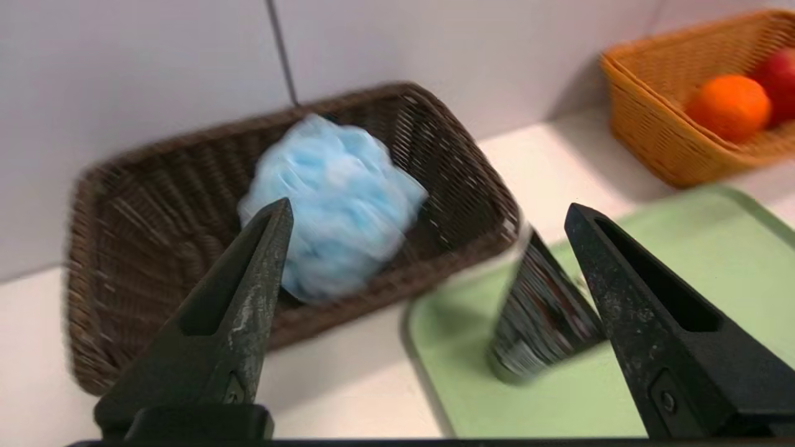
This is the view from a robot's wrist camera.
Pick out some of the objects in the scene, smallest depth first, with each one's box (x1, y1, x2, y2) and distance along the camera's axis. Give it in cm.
- dark brown wicker basket: [66, 84, 519, 394], 33.8 cm
- green tray: [408, 186, 795, 438], 37.2 cm
- orange fruit: [685, 75, 771, 143], 39.3 cm
- orange wicker basket: [601, 10, 795, 187], 48.3 cm

